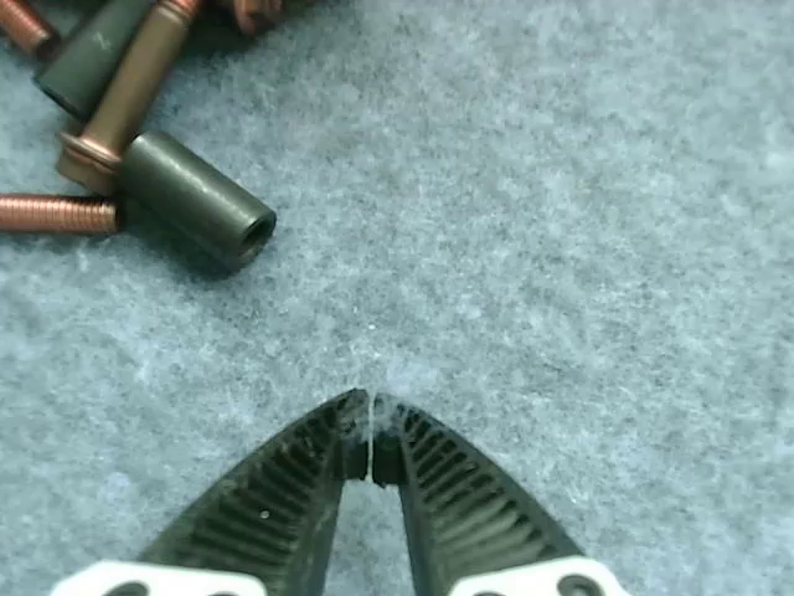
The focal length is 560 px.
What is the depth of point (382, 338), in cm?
13.9
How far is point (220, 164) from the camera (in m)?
0.145
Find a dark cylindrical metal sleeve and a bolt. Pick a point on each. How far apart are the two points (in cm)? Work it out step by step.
Dark cylindrical metal sleeve: at (164, 174), depth: about 12.8 cm
Bolt: at (89, 160), depth: about 13.0 cm
Difference in the image plane: about 1.9 cm
Depth difference = 13.0 - 12.8 = 0.2 cm
Total distance = sqrt(difference in the image plane^2 + depth difference^2) = sqrt(1.9^2 + 0.2^2) = 1.9 cm
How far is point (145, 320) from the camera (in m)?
0.138
